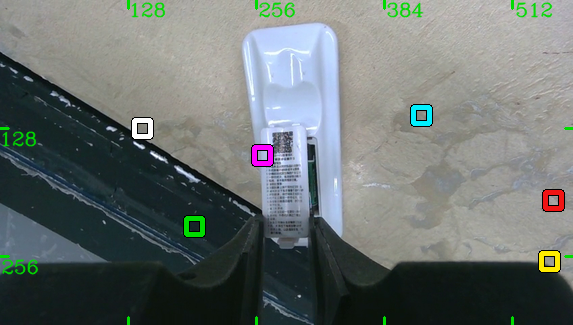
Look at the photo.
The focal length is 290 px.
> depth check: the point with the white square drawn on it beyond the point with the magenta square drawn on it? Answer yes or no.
yes
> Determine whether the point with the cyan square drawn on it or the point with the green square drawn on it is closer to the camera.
the point with the cyan square drawn on it
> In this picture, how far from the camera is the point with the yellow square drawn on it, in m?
0.195 meters
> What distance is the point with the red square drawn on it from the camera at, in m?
0.177 meters
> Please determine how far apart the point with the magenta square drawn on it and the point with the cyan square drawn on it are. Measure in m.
0.095 meters
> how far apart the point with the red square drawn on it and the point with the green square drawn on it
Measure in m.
0.235 meters
